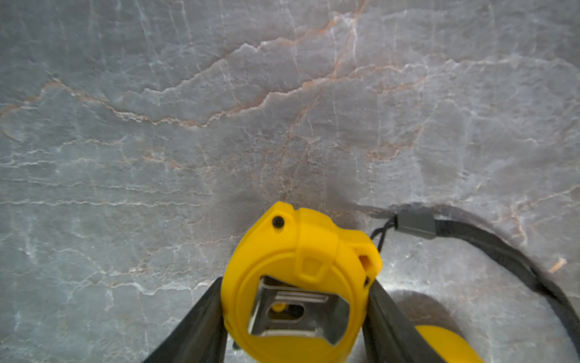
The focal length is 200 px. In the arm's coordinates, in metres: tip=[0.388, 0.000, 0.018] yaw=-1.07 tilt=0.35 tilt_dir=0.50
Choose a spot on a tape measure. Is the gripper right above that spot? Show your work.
Tape measure: at (294, 248)
Where the gripper would land: (292, 291)
Gap right in the image ≈ 0.001 m
Gap up in the image ≈ 0.029 m
Image right, in the arm's axes = (cos(yaw), sin(yaw)) = (cos(-1.07), sin(-1.07)) = (0.480, -0.877)
Image up, in the arm's axes = (-sin(yaw), cos(yaw)) = (0.877, 0.480)
Move = gap right × image right + gap up × image up = 0.001 × (0.480, -0.877) + 0.029 × (0.877, 0.480) = (0.026, 0.013) m
Target = tip + move = (0.388, 0.000) + (0.026, 0.013) = (0.414, 0.013) m
Distance to move = √(0.026² + 0.013²) = 0.029 m
Lined up (within 0.02 m)? 0.029 ≥ 0.02, so no
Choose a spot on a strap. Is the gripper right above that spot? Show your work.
Strap: at (489, 243)
Where the gripper would land: (292, 291)
Gap right in the image ≈ 0.094 m
Gap up in the image ≈ 0.019 m
Image right, in the arm's axes = (cos(yaw), sin(yaw)) = (cos(-1.07), sin(-1.07)) = (0.480, -0.877)
Image up, in the arm's axes = (-sin(yaw), cos(yaw)) = (0.877, 0.480)
Move = gap right × image right + gap up × image up = 0.094 × (0.480, -0.877) + 0.019 × (0.877, 0.480) = (0.062, -0.073) m
Target = tip + move = (0.388, 0.000) + (0.062, -0.073) = (0.450, -0.073) m
Distance to move = √(0.062² + (-0.073)²) = 0.096 m
Lined up (within 0.02 m)? 0.096 ≥ 0.02, so no
